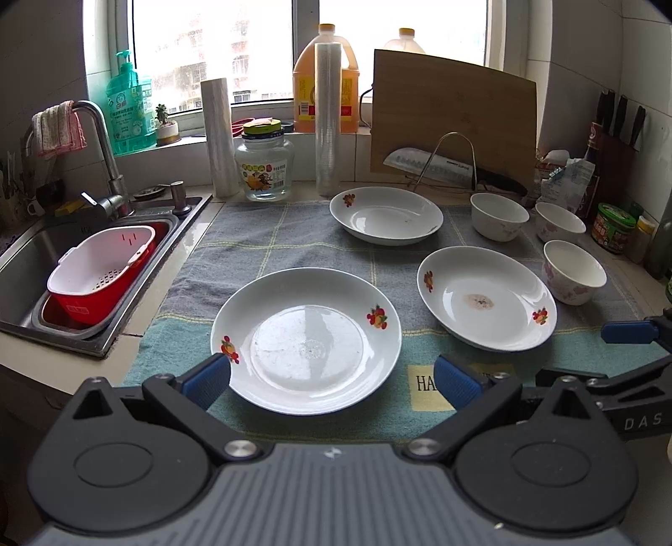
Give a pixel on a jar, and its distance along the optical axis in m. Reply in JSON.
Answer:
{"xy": [264, 161], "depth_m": 0.532}

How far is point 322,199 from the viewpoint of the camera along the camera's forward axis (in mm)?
599

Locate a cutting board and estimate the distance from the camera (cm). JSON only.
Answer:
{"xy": [453, 117], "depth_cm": 51.1}

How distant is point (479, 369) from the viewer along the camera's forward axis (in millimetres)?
289

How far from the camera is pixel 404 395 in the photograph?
27.3 centimetres

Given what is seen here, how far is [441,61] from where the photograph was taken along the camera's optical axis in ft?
1.538

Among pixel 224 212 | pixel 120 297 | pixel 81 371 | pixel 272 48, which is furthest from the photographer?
pixel 272 48

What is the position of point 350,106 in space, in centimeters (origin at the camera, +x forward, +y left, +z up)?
(57.4, -3.5, 36.3)

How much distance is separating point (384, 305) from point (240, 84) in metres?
0.691

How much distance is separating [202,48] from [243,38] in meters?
0.115

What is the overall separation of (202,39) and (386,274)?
0.752m

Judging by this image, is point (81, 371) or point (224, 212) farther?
point (224, 212)

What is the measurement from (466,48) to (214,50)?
64.8 centimetres

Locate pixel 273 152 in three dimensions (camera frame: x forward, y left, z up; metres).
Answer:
(0.535, 0.109, 0.239)

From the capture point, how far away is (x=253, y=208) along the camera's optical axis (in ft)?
1.839

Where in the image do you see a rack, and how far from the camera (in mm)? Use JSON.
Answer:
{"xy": [474, 166], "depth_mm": 522}

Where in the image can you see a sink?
(25, 268)

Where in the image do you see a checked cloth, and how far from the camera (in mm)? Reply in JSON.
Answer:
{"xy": [295, 235], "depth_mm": 483}

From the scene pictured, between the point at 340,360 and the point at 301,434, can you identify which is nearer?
the point at 301,434

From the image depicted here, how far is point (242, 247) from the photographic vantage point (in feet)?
1.497

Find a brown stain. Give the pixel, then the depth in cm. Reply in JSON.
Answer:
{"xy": [484, 301], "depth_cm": 36.0}

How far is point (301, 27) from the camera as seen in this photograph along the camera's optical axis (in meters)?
0.534

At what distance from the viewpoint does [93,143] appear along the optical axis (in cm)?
57.2
